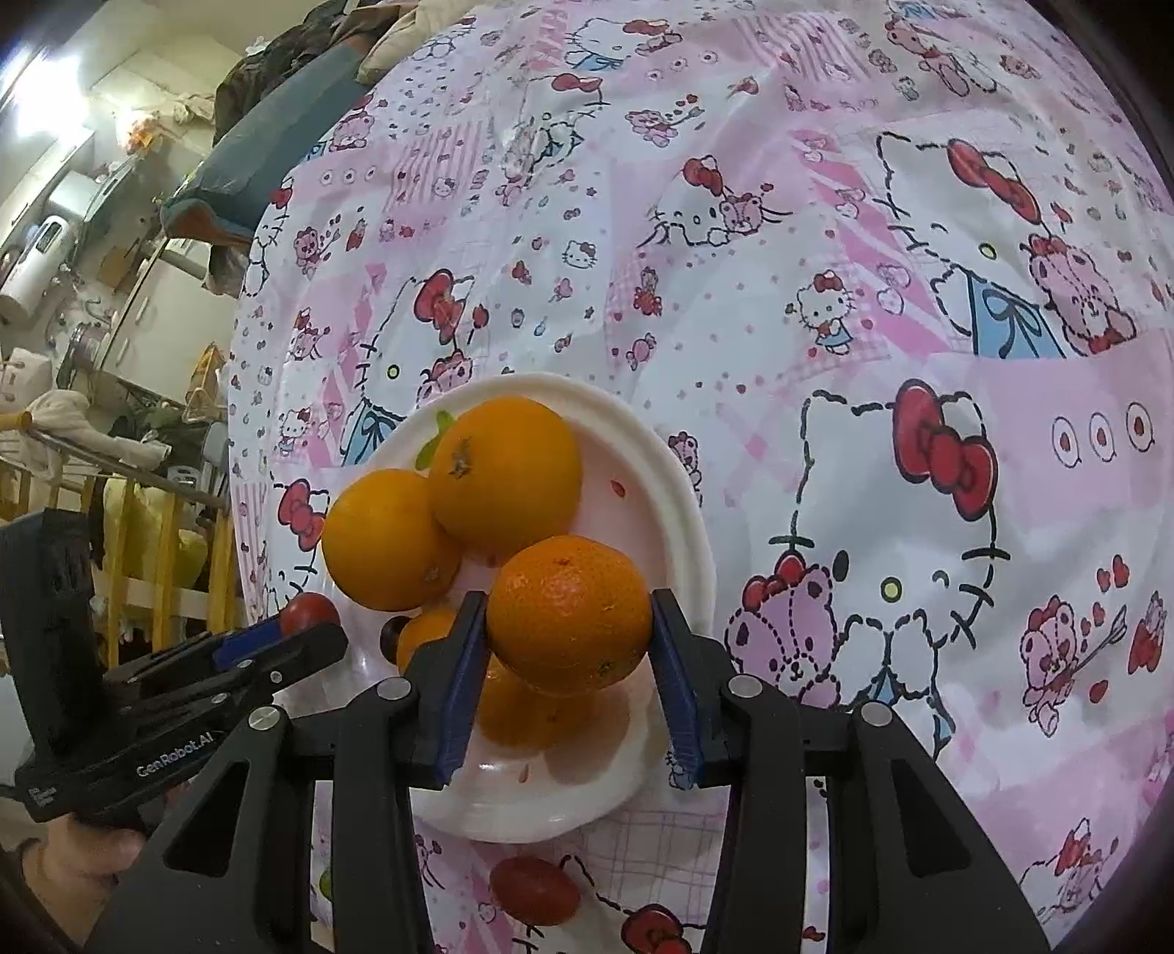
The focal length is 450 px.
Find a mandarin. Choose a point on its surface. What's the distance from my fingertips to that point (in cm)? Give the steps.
Where the fingertips would meet: at (573, 613), depth ≈ 12.9 cm
Mandarin: at (569, 615), depth ≈ 10.0 cm
Forward = object depth − fingertip depth = 10.0 − 12.9 = -2.9 cm
Right of the fingertips ≈ -0.1 cm
Down from the fingertips ≈ -0.8 cm
Straight-line distance = √(forward² + right² + down²) = √((-2.9)² + (-0.1)² + (-0.8)²) = 3.0 cm
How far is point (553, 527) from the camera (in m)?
0.166
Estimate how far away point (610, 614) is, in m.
0.101
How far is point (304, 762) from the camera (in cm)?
6.0
